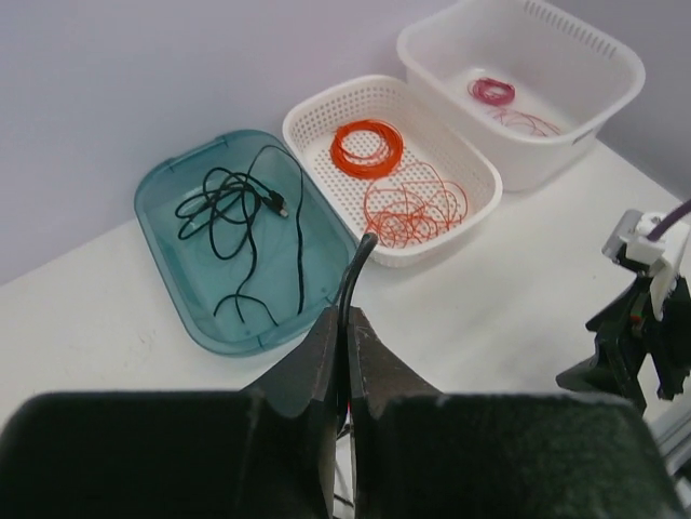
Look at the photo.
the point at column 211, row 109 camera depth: 66.3 cm
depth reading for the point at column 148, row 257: 69.1 cm
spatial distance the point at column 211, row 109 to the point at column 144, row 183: 15.7 cm
